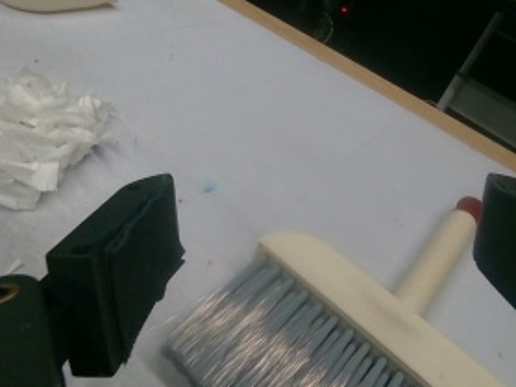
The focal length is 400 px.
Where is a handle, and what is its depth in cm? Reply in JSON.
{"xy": [441, 252], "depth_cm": 27.9}
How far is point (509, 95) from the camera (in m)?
1.562
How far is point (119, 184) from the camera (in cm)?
24.3
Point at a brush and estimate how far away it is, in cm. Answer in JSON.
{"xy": [302, 337], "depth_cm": 18.8}
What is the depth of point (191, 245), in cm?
22.6
